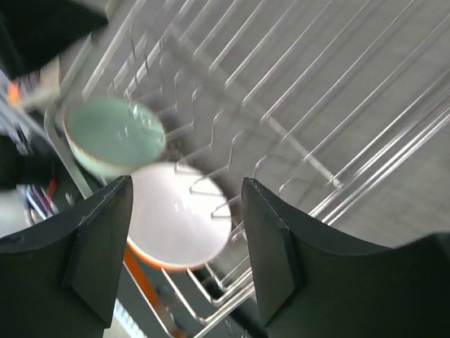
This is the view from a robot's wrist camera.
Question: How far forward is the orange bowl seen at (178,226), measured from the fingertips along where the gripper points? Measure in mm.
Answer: Looks like 57 mm.

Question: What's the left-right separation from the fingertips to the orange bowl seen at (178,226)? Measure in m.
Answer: Looks like 0.010 m left.

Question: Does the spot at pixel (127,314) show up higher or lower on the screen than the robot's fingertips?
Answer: The spot at pixel (127,314) is lower in the photo.

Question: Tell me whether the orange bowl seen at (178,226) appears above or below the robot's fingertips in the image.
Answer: In the image, the orange bowl seen at (178,226) is below the robot's fingertips.

